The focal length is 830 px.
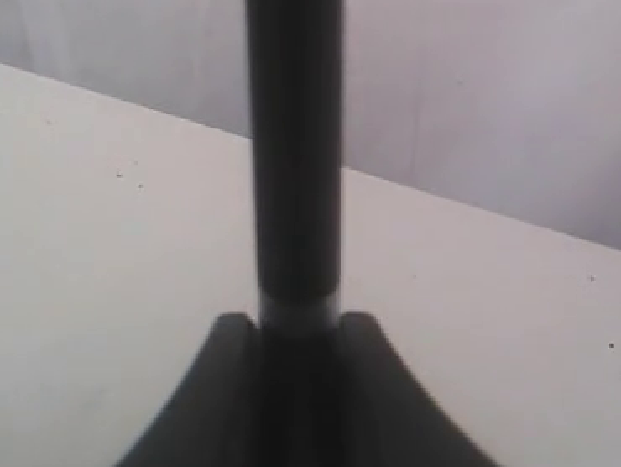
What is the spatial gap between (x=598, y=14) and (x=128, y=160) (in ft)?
1.03

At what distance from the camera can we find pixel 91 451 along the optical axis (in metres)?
0.38

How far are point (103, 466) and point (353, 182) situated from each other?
253mm

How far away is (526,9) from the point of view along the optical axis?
0.49 metres

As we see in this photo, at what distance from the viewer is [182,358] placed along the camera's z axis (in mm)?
420

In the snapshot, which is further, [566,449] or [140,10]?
[140,10]

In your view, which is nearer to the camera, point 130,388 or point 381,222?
point 130,388

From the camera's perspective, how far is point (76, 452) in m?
0.38

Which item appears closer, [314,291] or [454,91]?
[314,291]

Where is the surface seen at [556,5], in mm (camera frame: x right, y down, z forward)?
(144, -133, 481)

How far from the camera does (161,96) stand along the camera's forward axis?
736 millimetres

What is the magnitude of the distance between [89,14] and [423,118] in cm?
34.2

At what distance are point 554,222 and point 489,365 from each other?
0.18m

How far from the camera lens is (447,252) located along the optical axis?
489 millimetres

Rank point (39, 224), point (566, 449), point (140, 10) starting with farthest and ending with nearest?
point (140, 10) → point (39, 224) → point (566, 449)

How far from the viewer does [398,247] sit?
491 millimetres

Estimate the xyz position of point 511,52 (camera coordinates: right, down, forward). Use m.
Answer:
(0.125, -0.113, 0.513)

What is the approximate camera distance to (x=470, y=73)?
53.6 cm

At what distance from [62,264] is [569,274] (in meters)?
0.29

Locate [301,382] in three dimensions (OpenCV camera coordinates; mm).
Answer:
(-1, 18, 102)

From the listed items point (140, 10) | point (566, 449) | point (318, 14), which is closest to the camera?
point (318, 14)

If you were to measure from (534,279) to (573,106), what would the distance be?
116 mm

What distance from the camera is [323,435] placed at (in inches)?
4.21
